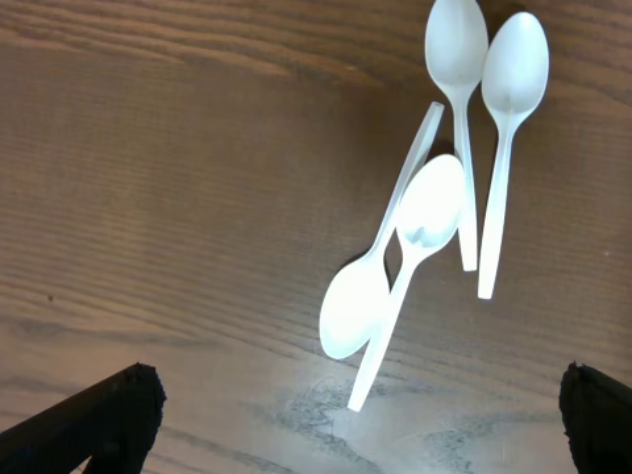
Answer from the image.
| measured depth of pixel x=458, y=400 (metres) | 0.256 |
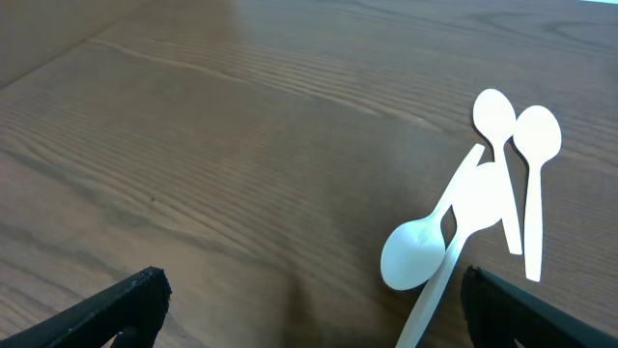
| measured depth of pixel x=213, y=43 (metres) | 0.429 |
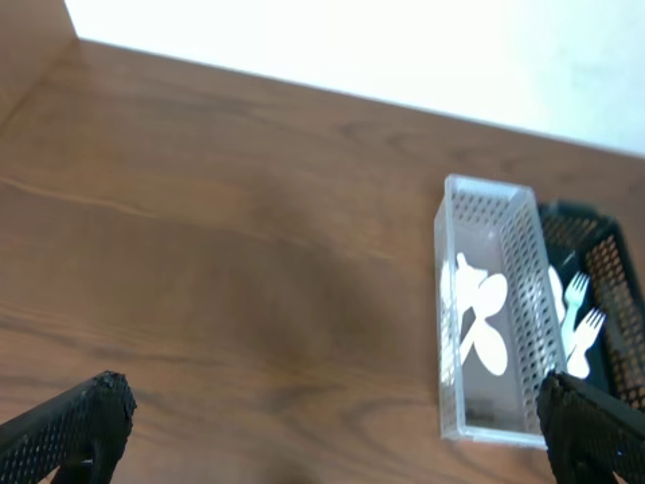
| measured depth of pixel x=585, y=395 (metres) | 0.080 |
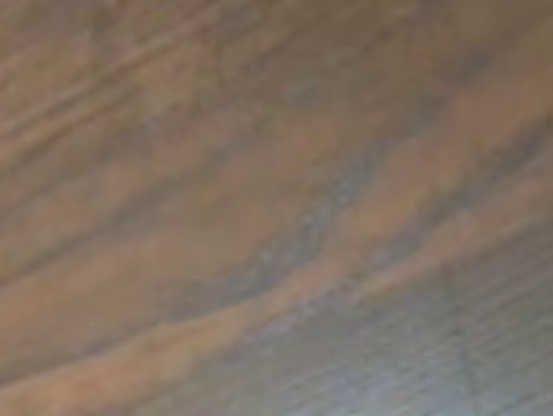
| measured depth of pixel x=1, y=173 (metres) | 0.286 |
